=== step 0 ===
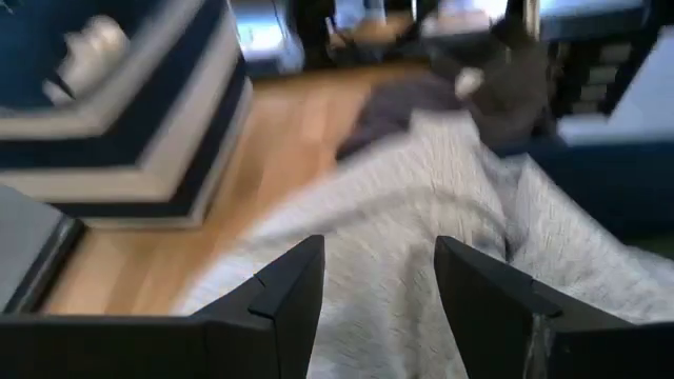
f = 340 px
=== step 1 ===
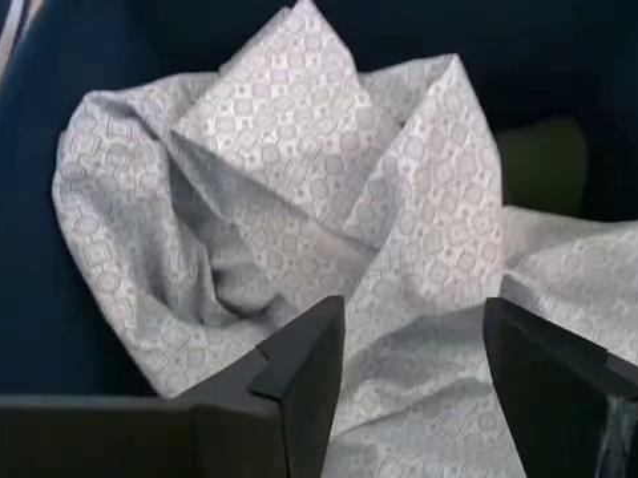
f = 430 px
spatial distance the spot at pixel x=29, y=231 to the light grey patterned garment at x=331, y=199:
102 mm.
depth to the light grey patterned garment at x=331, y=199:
172 mm.
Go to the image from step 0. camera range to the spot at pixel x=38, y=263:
521 mm.
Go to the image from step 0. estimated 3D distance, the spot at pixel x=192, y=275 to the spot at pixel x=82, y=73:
363 mm.
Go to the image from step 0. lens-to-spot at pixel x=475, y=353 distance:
81 mm.
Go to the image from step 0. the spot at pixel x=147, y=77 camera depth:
376 mm.
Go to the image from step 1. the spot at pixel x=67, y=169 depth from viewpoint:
156 mm.
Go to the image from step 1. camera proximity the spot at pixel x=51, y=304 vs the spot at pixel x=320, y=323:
The spot at pixel x=320, y=323.
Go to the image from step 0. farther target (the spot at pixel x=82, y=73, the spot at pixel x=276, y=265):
The spot at pixel x=82, y=73.
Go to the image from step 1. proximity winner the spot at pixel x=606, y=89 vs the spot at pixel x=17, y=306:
The spot at pixel x=17, y=306.
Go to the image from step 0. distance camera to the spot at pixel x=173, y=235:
529 mm.
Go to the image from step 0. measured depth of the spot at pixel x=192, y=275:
480 mm.
